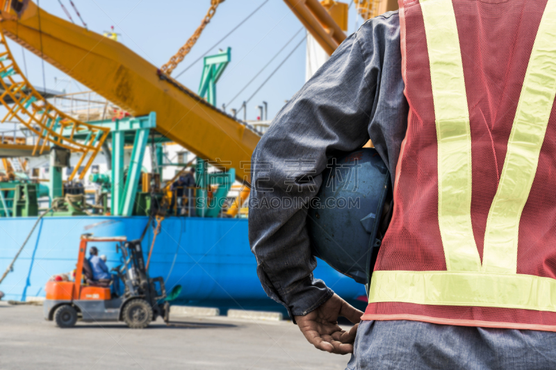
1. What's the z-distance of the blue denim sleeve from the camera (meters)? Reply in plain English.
The distance from the camera to the blue denim sleeve comes out to 1.31m.
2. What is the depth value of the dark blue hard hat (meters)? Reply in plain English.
By my estimate, the dark blue hard hat is 1.33m from the camera.
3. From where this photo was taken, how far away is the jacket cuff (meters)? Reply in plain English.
The jacket cuff sits 1.36m from the camera.
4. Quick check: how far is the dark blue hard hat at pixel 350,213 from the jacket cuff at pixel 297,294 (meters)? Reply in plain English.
Measured point to point, the dark blue hard hat at pixel 350,213 and the jacket cuff at pixel 297,294 are 0.16m apart.
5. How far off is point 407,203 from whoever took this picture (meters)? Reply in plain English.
From the viewpoint of this photo, point 407,203 is 1.28m away.
